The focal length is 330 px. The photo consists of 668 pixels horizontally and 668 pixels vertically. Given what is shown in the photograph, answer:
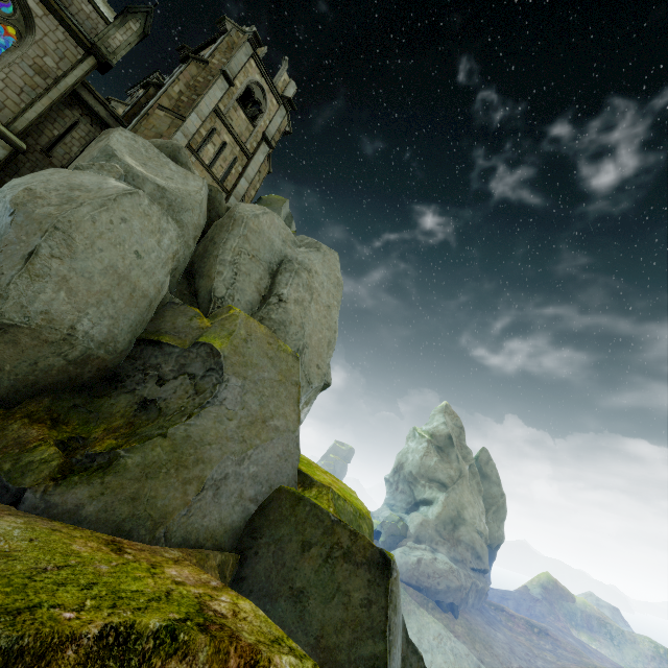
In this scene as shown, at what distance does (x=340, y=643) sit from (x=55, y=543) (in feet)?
17.7

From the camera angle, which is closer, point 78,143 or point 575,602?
point 78,143

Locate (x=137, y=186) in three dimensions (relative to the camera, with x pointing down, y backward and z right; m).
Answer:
(-5.12, -11.59, -6.82)

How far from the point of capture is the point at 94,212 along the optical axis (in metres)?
8.00

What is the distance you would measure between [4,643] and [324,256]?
18.2 metres

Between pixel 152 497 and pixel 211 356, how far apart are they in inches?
149

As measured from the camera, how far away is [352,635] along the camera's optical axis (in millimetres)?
6633

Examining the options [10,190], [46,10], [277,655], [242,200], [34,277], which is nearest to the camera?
[277,655]

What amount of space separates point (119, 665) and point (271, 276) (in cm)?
1433

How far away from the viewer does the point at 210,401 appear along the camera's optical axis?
8.74 metres

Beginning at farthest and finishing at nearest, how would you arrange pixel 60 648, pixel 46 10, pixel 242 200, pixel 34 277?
1. pixel 242 200
2. pixel 46 10
3. pixel 34 277
4. pixel 60 648

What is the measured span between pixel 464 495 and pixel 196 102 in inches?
2212

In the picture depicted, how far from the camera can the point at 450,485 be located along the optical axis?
168ft

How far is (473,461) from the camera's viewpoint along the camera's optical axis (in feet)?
187

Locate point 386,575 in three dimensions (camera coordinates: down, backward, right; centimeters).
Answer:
(539, -745, 118)

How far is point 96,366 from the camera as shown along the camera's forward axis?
8.59 metres

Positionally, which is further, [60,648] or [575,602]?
[575,602]

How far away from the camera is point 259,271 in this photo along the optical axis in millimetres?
15539

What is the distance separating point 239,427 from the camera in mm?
8859

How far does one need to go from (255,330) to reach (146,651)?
8.40m

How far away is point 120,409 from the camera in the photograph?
8438 millimetres

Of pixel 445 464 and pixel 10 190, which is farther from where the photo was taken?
pixel 445 464

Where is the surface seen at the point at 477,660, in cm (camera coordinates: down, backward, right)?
(3165, -3241, 1392)
